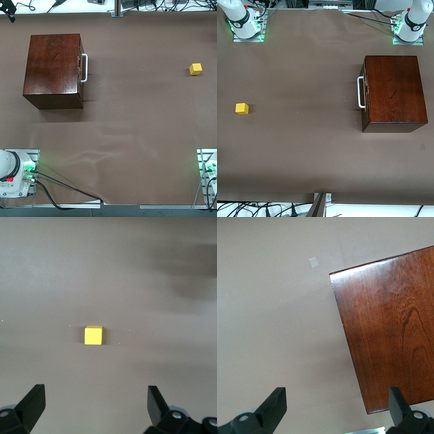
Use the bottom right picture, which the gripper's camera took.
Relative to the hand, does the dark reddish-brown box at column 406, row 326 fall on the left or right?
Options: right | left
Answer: right
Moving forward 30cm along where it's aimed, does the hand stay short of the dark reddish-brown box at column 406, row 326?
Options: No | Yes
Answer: No
